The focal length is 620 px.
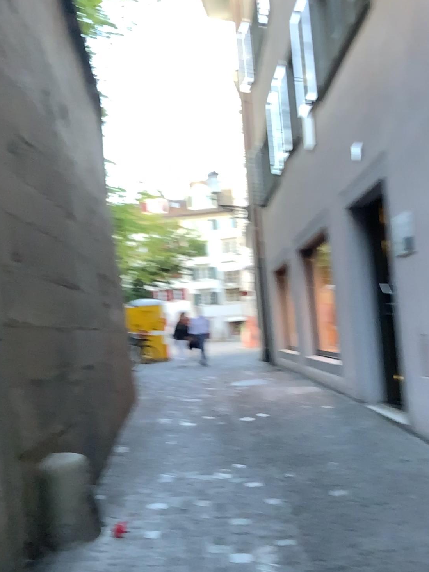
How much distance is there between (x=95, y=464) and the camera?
13.5ft

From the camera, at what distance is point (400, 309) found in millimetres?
4132

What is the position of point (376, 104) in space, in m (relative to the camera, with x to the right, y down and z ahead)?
(1.15, -1.29, 4.47)

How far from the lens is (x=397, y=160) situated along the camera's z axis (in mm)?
4207

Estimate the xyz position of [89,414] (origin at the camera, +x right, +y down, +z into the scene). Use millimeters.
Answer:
(-803, 831, 4015)

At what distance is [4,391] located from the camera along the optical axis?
2.50 m

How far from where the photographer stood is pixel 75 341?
3.85 metres

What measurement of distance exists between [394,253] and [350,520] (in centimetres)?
178

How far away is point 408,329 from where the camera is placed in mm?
4043

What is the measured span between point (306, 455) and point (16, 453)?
2629 mm

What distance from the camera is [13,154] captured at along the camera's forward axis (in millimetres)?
3209

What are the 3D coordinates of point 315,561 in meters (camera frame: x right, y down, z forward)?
(0.46, 1.27, 2.81)

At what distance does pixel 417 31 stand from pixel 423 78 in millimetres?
288

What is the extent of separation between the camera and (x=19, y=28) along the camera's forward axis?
3.62 meters

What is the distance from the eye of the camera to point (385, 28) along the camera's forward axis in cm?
417
